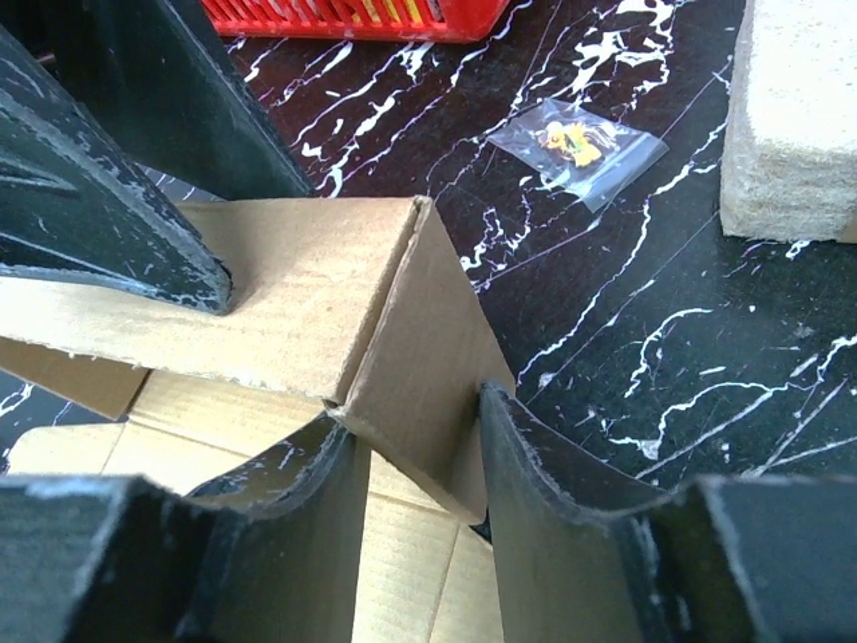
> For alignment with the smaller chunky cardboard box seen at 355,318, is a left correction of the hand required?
Yes.
